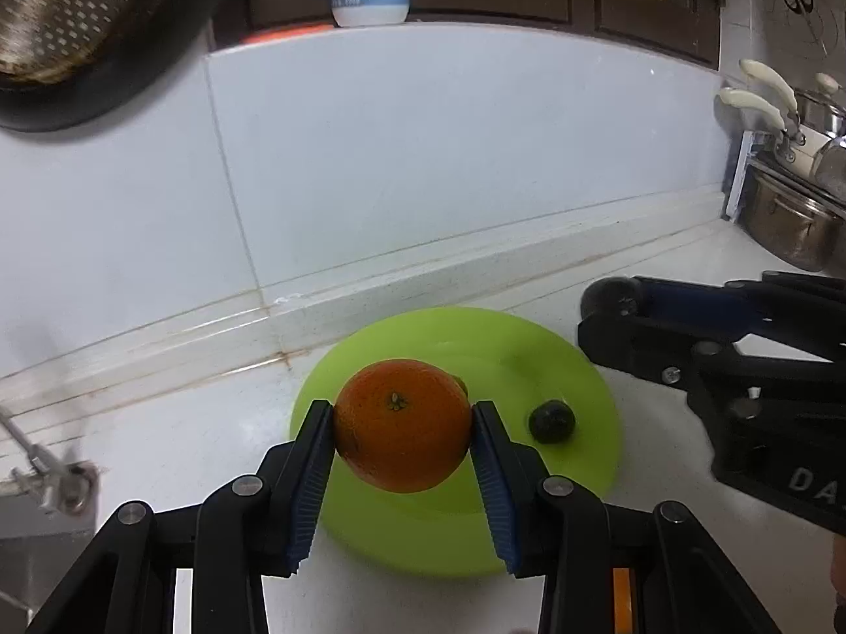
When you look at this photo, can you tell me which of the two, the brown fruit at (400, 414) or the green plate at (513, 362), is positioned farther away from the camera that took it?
green plate
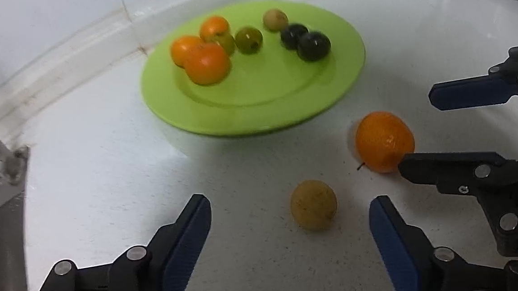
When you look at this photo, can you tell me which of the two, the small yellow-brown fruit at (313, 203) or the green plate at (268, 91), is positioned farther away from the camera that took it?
green plate
